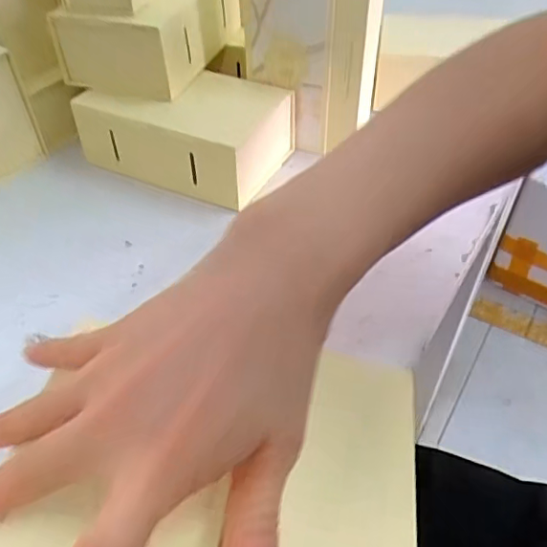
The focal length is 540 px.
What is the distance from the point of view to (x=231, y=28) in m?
0.517

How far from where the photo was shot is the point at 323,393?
0.885ft

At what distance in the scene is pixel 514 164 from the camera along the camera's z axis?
25.8 cm

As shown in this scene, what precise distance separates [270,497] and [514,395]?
3.808 feet

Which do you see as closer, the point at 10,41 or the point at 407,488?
the point at 407,488

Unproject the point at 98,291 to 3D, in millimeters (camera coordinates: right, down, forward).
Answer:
(-123, 12, 383)

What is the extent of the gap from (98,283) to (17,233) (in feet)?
0.280

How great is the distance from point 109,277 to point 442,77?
25.8 cm

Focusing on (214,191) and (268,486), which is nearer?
(268,486)

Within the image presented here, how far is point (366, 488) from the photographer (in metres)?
0.245

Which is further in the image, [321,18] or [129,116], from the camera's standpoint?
[321,18]

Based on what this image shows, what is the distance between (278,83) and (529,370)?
3.358ft

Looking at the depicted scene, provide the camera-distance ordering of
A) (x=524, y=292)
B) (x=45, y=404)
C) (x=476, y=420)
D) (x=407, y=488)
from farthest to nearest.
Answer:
1. (x=524, y=292)
2. (x=476, y=420)
3. (x=407, y=488)
4. (x=45, y=404)

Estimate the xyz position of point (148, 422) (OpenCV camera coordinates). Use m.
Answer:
(-0.041, 0.049, 0.180)

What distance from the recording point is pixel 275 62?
464 millimetres

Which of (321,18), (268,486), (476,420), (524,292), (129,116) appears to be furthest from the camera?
(524,292)

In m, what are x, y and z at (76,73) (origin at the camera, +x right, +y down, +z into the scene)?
(-0.169, -0.171, 0.464)

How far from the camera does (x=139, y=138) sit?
1.453 feet

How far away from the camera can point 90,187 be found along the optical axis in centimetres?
45.3

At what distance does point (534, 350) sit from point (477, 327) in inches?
5.26

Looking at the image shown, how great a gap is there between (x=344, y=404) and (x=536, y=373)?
3.683 ft

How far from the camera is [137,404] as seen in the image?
18.5cm

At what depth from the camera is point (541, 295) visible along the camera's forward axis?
130.9 cm
